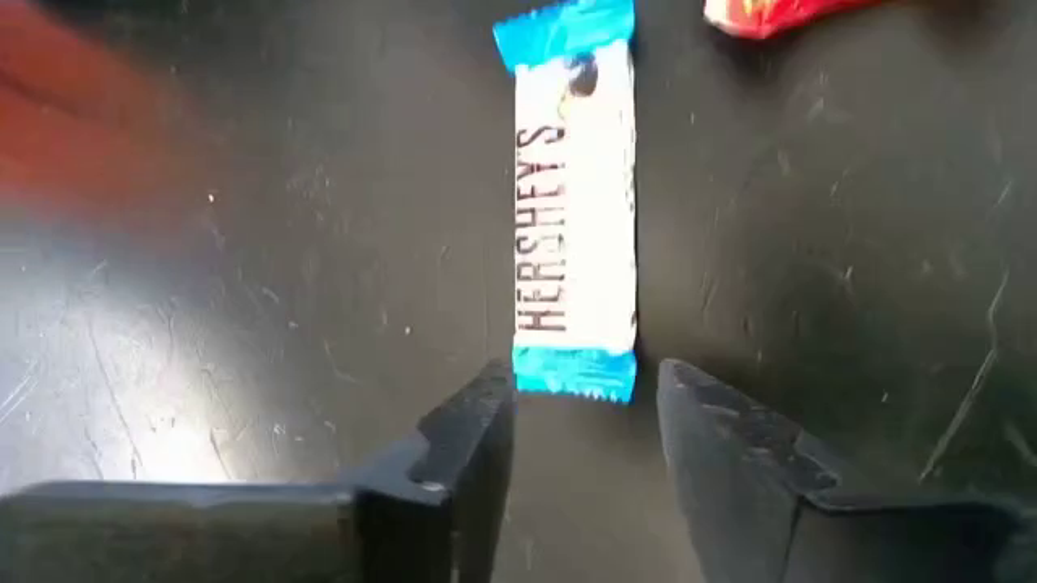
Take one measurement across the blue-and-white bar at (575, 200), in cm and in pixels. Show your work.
Physical span ≈ 3.1 cm
Edge pixels: (516, 201), (634, 200)
Span in pixels = sqrt((634 - 516)^2 + (201 - 200)^2) = 118 px
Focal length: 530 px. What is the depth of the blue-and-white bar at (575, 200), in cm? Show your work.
Distance from the camera = focal length * physical span / span in pixels = 530 * 3.1 / 118 = 13.9 cm
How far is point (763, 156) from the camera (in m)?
0.116
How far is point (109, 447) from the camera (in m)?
0.223
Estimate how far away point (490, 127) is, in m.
0.144
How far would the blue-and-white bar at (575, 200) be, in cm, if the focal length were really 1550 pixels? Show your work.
Distance from the camera = focal length * physical span / span in pixels = 1550 * 3.1 / 118 = 40.7 cm
